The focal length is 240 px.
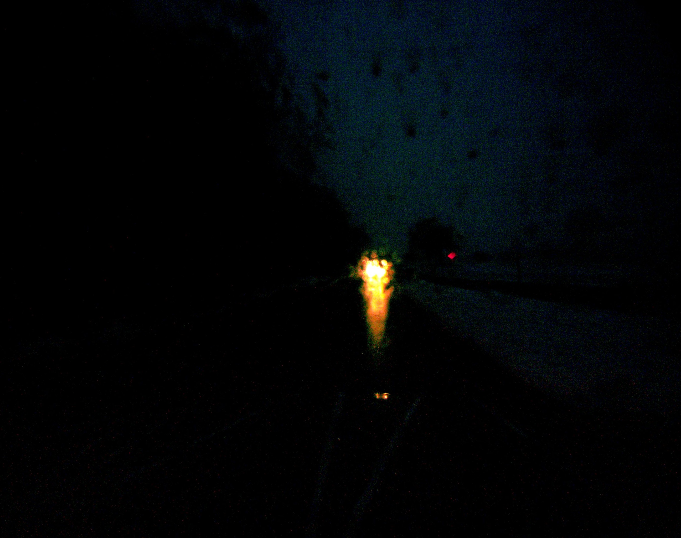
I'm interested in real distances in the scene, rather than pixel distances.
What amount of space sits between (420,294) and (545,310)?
5.43 meters

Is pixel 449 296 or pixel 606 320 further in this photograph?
pixel 449 296

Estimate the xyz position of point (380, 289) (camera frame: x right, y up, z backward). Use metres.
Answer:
(2.69, -1.23, -16.70)

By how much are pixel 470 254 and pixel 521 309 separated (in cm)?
2041

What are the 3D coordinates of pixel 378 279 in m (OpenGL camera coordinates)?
(4.21, -0.85, -27.45)

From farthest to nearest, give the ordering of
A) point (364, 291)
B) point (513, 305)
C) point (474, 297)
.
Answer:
point (364, 291) > point (474, 297) > point (513, 305)

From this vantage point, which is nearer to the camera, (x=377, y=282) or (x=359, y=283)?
(x=359, y=283)

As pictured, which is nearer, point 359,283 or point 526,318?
point 526,318

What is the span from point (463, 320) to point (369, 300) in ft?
19.1

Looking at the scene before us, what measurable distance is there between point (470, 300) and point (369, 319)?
433 centimetres

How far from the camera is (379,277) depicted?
100 feet

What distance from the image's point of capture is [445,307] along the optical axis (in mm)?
8097

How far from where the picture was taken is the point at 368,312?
29.2 feet

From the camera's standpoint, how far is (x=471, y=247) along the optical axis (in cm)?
2556

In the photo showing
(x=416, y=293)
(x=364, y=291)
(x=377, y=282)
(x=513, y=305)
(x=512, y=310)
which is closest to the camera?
(x=512, y=310)

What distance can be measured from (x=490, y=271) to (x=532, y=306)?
20595mm

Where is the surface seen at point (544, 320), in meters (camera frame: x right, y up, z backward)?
(4.86, -1.17, -5.74)

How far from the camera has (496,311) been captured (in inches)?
280

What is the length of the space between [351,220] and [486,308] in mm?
46546

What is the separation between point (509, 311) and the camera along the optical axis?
22.6 feet

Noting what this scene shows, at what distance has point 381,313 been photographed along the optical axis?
28.6 feet

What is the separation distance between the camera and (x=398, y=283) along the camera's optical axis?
21357 millimetres

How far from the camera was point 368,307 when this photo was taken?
32.3ft
